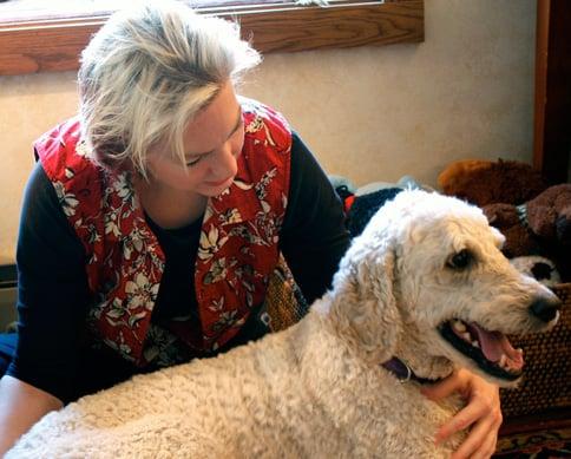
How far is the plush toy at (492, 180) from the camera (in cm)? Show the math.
Endpoints: (438, 182), (545, 182)
Physical size ≈ 29.6 cm
Size in the image = 545 − 438 = 107 px
Focal length ≈ 720 px
Distance = focal length × physical size / size in the image = 720 × 29.6 / 107 = 199.2 cm
